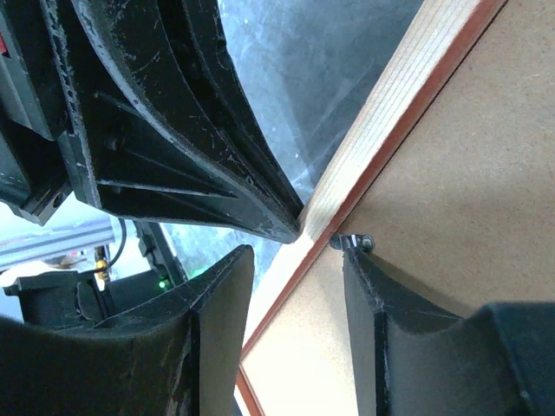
lens-to-point at x=355, y=20 distance ... 5.4in
the point at x=322, y=394 or the point at x=495, y=360 in front ... The point at x=495, y=360
the point at x=251, y=51 depth value ... 7.9in
range to the point at x=443, y=143 ... 4.2in
range to the point at x=395, y=21 ... 4.8in
camera depth of the point at x=495, y=50 ... 3.5in
straight-line distance the point at x=443, y=143 to the point at x=322, y=394 ... 5.9in
3D distance between the point at x=495, y=50 and the point at x=395, y=21 ... 1.7in
